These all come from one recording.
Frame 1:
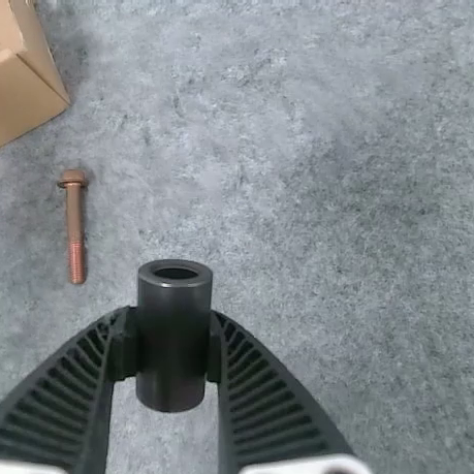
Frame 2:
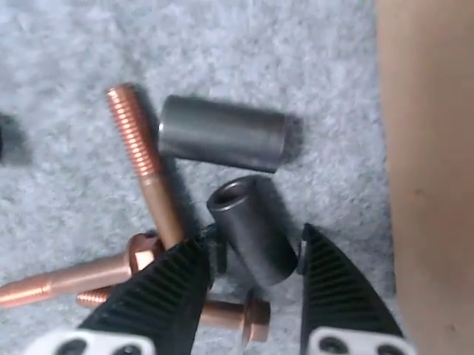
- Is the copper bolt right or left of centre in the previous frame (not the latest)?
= left
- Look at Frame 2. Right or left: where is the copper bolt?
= left
